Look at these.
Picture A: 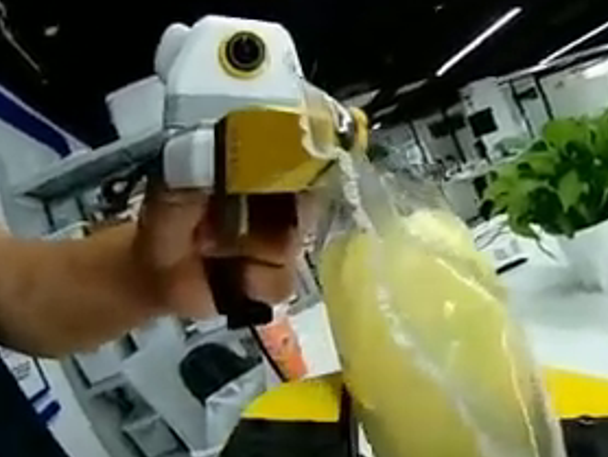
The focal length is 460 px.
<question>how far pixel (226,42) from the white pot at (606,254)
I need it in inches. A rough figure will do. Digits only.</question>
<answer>28</answer>
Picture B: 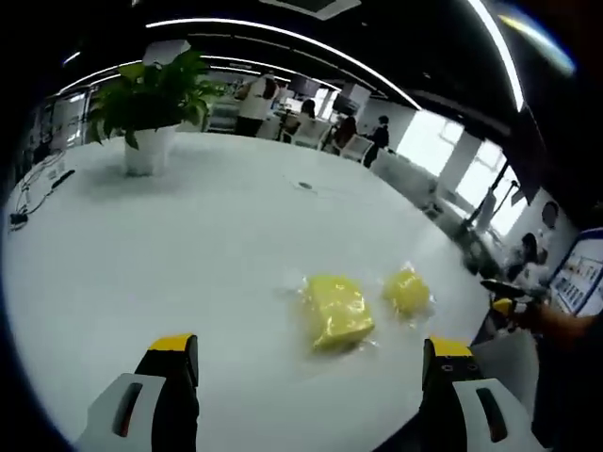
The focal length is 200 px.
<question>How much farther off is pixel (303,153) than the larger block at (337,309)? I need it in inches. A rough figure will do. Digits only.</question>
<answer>27</answer>
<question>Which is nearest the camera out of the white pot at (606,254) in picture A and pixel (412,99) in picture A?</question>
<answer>white pot at (606,254) in picture A</answer>
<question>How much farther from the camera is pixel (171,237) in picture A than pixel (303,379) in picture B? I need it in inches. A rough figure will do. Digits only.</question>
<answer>3</answer>
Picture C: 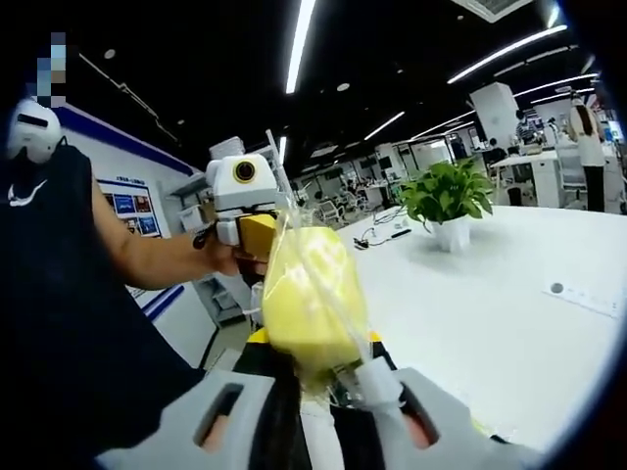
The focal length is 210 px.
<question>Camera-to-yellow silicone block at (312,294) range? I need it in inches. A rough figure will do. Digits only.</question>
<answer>3</answer>
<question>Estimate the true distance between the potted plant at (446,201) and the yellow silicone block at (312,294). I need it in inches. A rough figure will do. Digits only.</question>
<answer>23</answer>
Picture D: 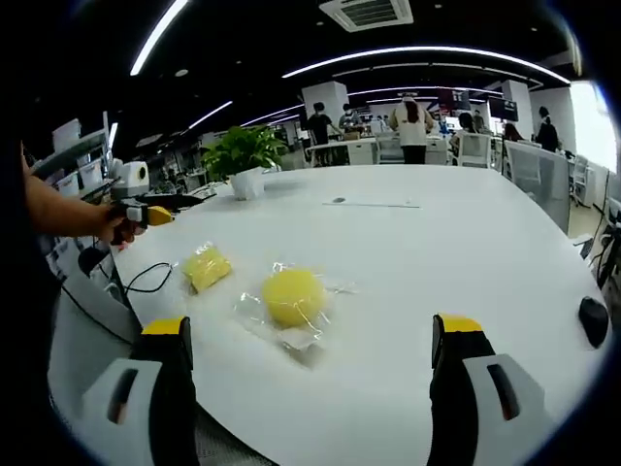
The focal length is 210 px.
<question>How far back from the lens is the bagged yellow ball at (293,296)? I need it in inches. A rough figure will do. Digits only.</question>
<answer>9</answer>
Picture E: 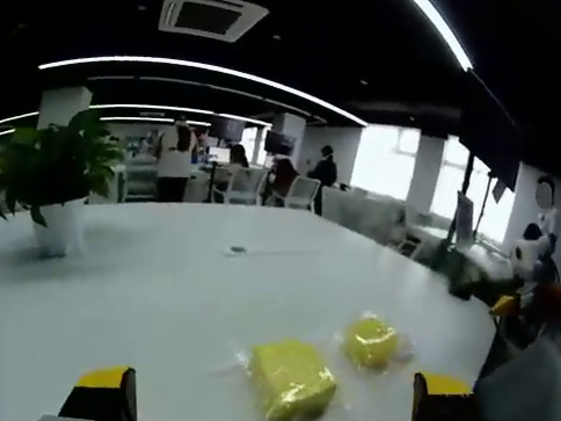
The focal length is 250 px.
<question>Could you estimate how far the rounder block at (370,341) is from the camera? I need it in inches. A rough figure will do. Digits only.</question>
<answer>11</answer>
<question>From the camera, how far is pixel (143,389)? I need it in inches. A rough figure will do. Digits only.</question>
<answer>7</answer>
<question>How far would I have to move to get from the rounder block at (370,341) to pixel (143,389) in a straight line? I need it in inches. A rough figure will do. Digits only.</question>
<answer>12</answer>
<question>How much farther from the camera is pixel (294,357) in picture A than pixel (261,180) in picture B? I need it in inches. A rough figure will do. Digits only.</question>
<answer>21</answer>
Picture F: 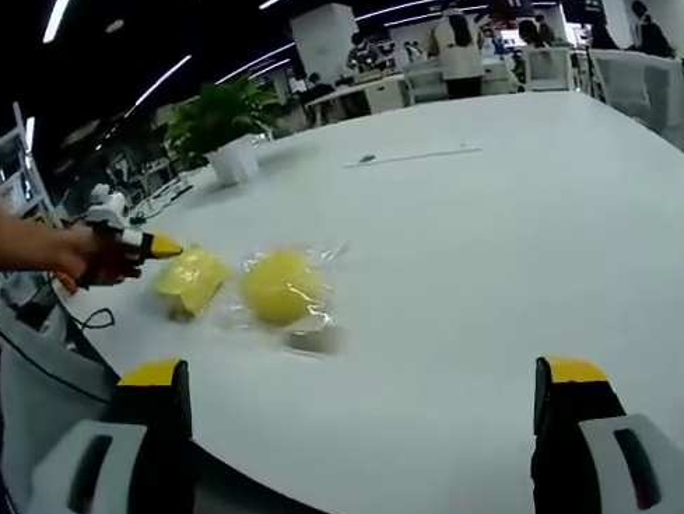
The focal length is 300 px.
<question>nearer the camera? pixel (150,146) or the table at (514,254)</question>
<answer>table at (514,254)</answer>
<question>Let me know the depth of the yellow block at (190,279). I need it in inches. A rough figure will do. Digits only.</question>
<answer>14</answer>
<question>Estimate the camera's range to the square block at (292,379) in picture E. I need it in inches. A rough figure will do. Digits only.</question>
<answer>8</answer>
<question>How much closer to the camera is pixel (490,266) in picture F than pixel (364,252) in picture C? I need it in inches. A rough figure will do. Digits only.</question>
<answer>30</answer>
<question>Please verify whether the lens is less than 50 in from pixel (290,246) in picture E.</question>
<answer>yes</answer>
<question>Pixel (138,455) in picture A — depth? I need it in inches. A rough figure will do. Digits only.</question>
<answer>103</answer>
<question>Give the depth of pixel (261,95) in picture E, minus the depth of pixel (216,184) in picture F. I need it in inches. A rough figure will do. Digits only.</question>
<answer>169</answer>
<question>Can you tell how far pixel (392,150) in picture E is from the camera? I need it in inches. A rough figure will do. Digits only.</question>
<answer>195</answer>
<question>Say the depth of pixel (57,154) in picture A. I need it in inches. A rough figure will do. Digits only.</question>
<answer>130</answer>
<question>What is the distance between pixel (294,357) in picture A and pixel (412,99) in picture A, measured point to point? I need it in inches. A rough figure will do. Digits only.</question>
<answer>191</answer>
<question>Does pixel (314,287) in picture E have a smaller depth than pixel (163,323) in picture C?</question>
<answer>yes</answer>
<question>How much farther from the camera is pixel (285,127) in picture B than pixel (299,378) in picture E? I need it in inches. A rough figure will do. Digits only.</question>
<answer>95</answer>
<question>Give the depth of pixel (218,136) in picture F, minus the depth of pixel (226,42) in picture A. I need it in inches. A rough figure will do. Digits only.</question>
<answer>21</answer>
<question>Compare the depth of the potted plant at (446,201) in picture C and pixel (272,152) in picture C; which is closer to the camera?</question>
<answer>potted plant at (446,201) in picture C</answer>
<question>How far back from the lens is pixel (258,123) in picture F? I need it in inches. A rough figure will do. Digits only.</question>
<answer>31</answer>
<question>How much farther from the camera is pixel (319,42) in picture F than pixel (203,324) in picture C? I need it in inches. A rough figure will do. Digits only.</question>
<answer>88</answer>
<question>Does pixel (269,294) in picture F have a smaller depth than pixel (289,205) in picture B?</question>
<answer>yes</answer>
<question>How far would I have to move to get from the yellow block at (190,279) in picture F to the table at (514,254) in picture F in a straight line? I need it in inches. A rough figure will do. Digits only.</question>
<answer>15</answer>
